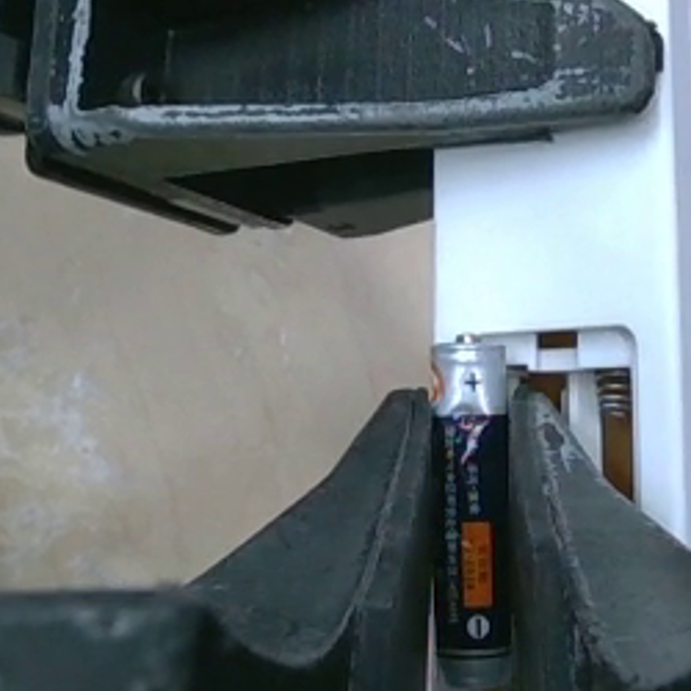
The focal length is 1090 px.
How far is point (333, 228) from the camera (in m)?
0.20
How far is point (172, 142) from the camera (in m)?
0.15
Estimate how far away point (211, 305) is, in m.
0.46
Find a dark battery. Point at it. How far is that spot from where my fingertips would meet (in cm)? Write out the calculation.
Where the fingertips would meet: pixel (473, 415), depth ≈ 14.9 cm
Dark battery: pixel (471, 377), depth ≈ 13.7 cm
Ahead = object depth - fingertip depth = 13.7 - 14.9 = -1.2 cm
Right of the fingertips ≈ 0.0 cm
Down from the fingertips ≈ -0.6 cm
Distance = √(ahead² + right² + down²) = √((-1.2)² + 0.0² + (-0.6)²) = 1.3 cm
